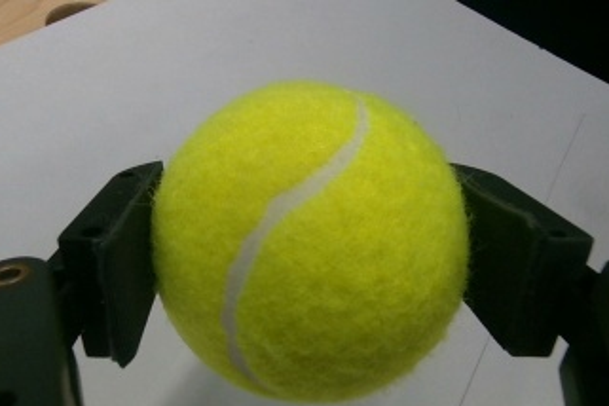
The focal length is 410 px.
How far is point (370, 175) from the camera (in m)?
0.075
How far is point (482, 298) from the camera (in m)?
0.094
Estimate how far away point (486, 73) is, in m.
0.312
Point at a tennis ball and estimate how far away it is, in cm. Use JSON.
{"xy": [310, 222], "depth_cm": 7.2}
